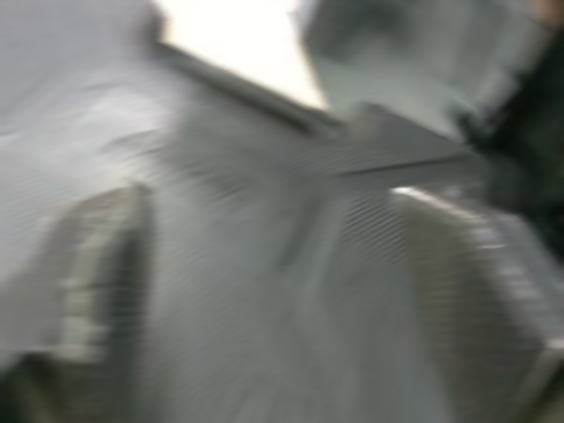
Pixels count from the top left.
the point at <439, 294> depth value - 84 millimeters.
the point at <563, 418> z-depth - 63 millimeters.
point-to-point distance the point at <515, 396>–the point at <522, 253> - 20 millimeters.
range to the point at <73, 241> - 67 millimeters.
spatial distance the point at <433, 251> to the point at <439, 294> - 7 millimeters.
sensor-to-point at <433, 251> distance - 86 millimeters.
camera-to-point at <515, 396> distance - 65 millimeters.
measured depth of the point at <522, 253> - 73 millimeters.
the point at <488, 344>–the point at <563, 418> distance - 12 millimeters.
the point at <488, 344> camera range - 69 millimeters.
